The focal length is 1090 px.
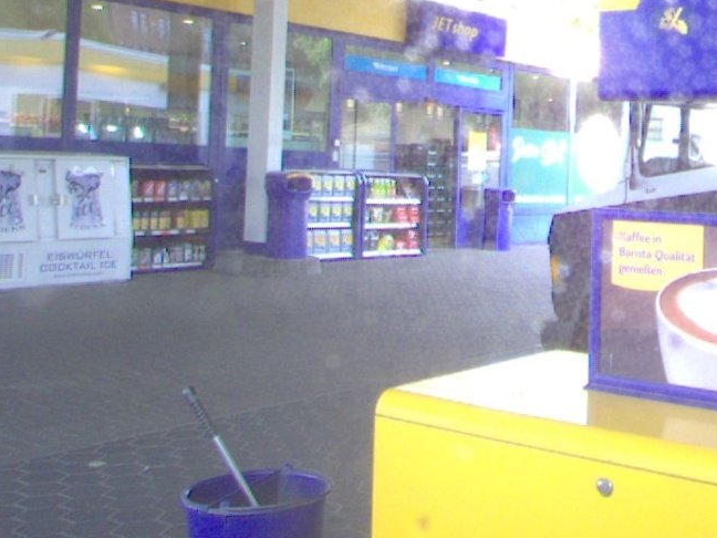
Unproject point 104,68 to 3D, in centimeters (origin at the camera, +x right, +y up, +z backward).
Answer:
(-378, 300, -1748)

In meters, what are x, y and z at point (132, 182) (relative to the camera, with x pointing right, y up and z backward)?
(-2.21, 0.89, -11.63)

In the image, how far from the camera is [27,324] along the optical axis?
30.2ft

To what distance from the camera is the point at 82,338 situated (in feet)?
29.1

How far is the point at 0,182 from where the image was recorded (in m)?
10.6

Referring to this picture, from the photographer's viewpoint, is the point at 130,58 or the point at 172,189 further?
the point at 130,58

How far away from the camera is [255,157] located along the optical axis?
1293 centimetres

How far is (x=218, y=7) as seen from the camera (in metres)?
13.1

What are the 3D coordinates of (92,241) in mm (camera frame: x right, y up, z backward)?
(-2494, 301, -11290)

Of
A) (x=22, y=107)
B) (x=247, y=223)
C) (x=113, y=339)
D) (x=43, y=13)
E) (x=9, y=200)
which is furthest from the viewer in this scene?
(x=22, y=107)

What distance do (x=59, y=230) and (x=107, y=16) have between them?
4.19 metres

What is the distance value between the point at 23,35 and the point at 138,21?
3.24 meters

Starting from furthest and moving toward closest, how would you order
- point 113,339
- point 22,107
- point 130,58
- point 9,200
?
point 130,58
point 22,107
point 9,200
point 113,339

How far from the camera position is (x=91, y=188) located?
36.8 ft

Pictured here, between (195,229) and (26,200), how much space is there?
2.25 meters

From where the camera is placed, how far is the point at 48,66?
16869 mm

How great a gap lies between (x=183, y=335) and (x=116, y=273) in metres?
2.67

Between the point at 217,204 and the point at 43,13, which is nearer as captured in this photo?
the point at 217,204

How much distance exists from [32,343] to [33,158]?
277 centimetres

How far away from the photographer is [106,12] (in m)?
13.8

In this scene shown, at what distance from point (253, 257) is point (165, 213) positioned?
104 cm

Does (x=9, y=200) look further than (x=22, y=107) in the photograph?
No

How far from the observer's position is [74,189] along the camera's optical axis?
1109 centimetres
